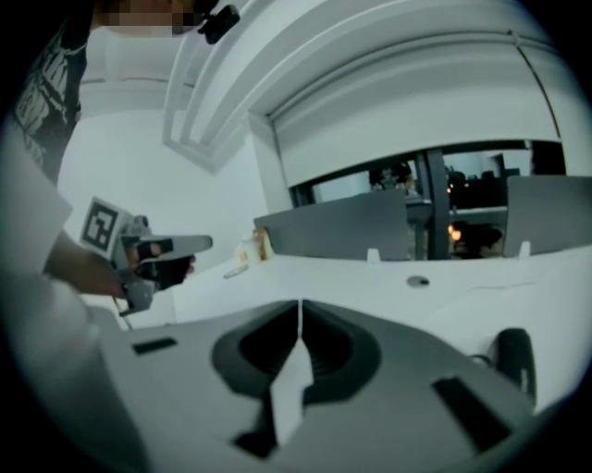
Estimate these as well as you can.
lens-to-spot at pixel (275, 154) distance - 0.957 m
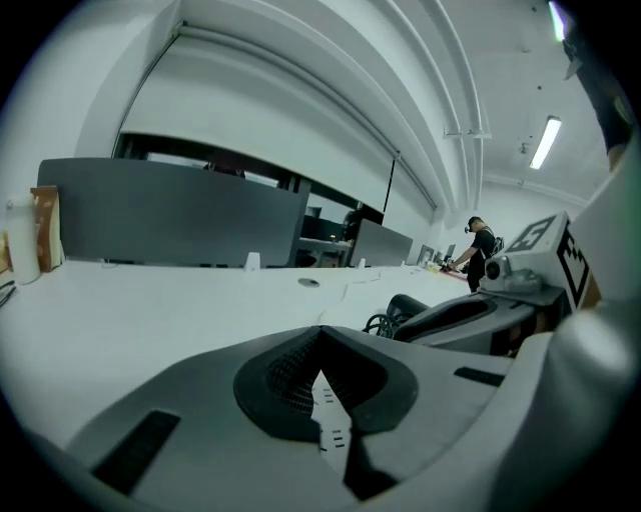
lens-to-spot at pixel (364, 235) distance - 0.712 m
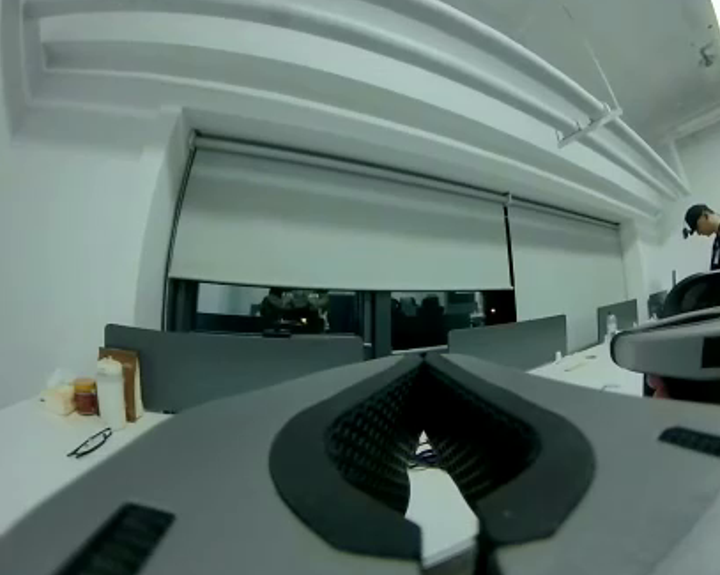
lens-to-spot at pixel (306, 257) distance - 1.166 m
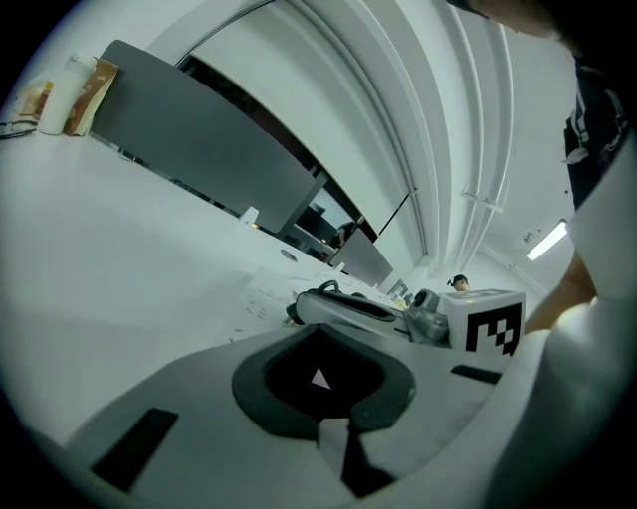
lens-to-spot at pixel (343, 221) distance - 1.099 m
